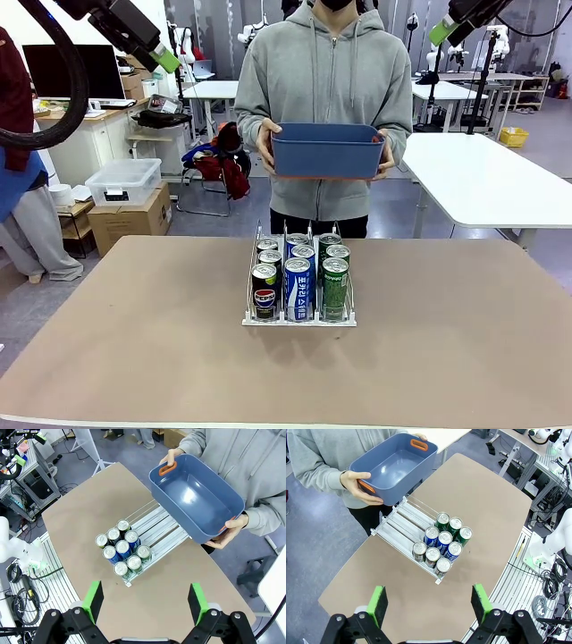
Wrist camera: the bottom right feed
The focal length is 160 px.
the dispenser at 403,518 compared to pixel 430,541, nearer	pixel 430,541
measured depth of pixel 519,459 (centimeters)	239.1
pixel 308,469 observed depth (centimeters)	41.0
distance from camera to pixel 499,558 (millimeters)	713
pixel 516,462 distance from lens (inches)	91.6
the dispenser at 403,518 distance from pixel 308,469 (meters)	0.478
